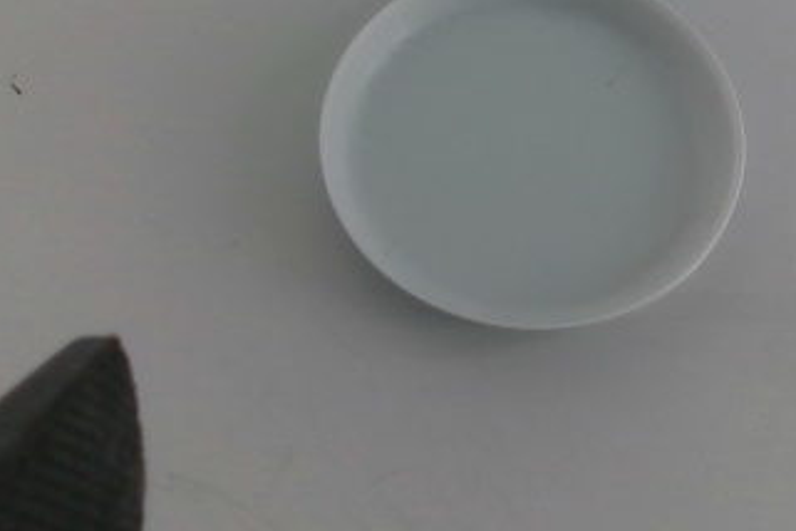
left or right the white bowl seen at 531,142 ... right
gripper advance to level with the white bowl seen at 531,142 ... 15.4 in
